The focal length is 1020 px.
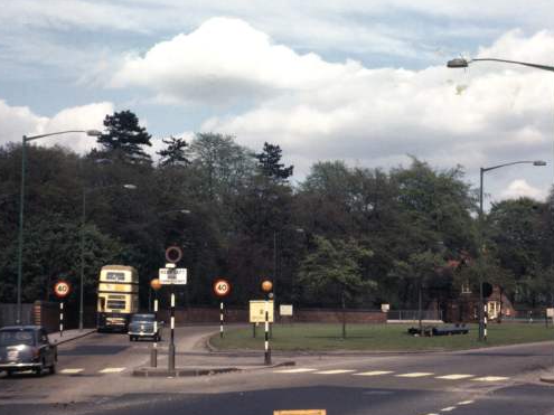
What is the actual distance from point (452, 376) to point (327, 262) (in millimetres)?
28451

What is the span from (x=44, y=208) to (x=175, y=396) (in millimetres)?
55666

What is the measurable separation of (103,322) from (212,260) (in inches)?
555

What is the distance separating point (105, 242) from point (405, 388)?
4794 centimetres

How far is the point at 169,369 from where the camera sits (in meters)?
31.3

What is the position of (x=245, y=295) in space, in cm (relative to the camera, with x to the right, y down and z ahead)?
(-240, 686, 7938)

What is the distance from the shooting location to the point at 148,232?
3178 inches

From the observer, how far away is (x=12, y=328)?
31.5m

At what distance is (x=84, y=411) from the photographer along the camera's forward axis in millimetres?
20752

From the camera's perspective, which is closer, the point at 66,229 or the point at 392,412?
the point at 392,412

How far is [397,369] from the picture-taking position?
33.7m

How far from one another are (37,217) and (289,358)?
37.7m

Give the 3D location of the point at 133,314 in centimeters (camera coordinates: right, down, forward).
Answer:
(-843, 636, 6111)

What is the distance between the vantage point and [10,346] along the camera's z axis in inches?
1213

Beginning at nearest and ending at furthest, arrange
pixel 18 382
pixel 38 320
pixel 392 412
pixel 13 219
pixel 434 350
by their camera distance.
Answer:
pixel 392 412, pixel 18 382, pixel 434 350, pixel 38 320, pixel 13 219

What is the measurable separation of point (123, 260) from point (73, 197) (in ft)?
19.9

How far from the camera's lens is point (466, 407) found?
21574 millimetres

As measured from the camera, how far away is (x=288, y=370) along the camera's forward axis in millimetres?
32747

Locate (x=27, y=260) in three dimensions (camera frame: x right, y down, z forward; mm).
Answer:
(-16595, 3514, 69630)

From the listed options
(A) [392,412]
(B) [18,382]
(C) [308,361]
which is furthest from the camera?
(C) [308,361]

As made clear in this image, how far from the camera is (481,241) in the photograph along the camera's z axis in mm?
62941

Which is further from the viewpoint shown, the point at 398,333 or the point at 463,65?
the point at 398,333

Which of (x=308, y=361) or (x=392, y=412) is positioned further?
(x=308, y=361)
